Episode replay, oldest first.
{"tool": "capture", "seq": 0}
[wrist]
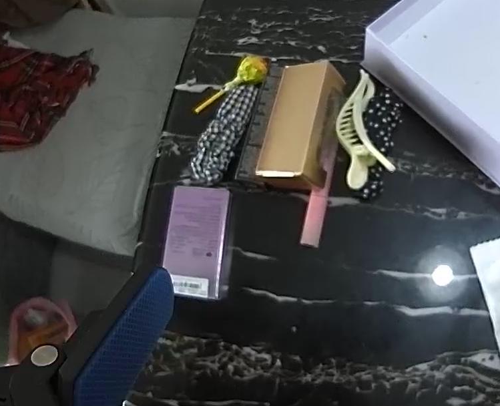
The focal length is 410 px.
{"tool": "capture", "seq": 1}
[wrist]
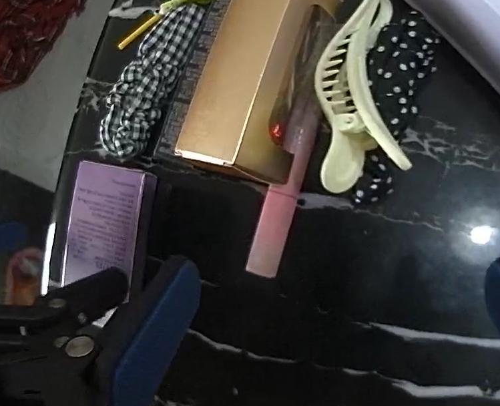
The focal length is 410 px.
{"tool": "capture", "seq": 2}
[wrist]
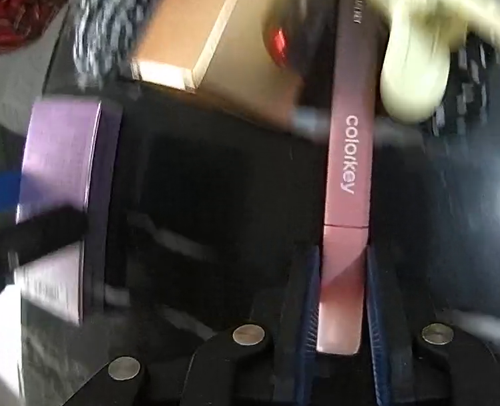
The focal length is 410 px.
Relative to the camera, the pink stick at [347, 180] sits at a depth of 118mm.
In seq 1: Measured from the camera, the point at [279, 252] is 197mm away.
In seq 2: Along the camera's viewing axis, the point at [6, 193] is 168mm out.
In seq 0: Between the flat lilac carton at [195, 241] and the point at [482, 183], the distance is 246mm.
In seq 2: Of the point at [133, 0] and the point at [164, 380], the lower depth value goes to the point at [164, 380].
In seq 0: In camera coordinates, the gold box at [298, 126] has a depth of 312mm.
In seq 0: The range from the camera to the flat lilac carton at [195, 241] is 336mm.
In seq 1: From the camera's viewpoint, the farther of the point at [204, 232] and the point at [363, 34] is the point at [204, 232].
